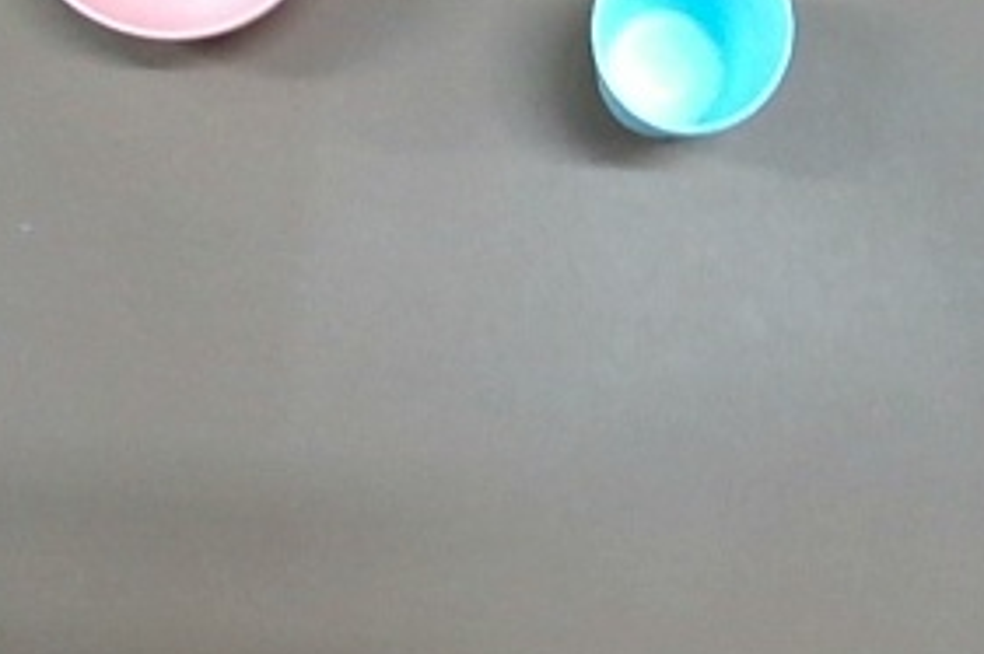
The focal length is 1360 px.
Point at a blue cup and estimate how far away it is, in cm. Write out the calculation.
Pixel: (691, 26)
Endpoints: (593, 29), (793, 29)
Span in pixels = 793 − 593 = 200 px
Physical span ≈ 8.3 cm
Distance = focal length × physical span / span in pixels = 1360 × 8.3 / 200 = 56.4 cm
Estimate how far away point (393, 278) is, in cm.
59.5
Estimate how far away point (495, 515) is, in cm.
60.5
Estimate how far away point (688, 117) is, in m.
0.58
